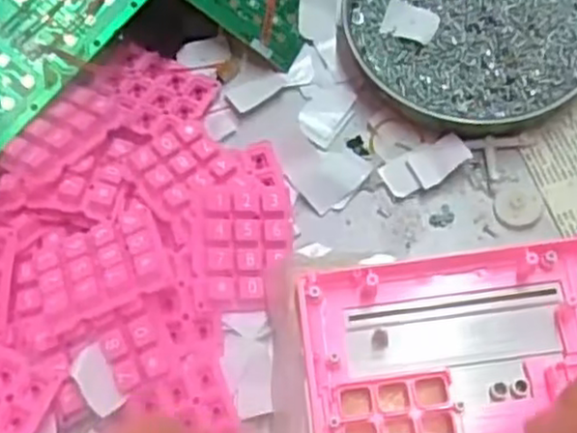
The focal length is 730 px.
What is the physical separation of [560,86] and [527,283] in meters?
0.12

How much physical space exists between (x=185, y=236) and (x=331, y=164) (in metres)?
0.08

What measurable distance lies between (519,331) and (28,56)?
264mm

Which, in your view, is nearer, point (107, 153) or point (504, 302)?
point (504, 302)

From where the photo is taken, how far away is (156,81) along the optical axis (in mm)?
392

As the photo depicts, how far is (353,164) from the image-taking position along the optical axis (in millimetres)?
370

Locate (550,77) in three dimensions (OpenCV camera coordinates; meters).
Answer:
(0.135, -0.072, 0.371)

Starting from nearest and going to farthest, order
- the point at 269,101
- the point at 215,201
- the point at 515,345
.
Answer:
the point at 515,345
the point at 215,201
the point at 269,101

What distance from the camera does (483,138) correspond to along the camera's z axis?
36.9 centimetres

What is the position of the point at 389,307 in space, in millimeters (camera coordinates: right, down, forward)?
(43, 40, 313)

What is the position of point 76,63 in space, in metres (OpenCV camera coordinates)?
(-0.106, -0.077, 0.368)

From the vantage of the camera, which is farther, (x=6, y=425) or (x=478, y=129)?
(x=478, y=129)

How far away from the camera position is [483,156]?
14.53 inches

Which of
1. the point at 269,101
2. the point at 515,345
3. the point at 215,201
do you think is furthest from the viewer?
the point at 269,101

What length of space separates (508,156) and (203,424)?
0.20 meters

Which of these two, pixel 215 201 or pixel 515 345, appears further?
pixel 215 201

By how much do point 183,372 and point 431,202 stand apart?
147 millimetres

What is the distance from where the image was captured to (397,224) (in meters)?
0.36

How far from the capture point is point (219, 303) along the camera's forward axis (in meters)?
0.33

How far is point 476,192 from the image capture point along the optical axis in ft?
1.20

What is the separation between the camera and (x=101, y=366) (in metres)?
0.32

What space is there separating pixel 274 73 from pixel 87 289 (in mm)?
156

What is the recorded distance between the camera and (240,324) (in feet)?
1.10
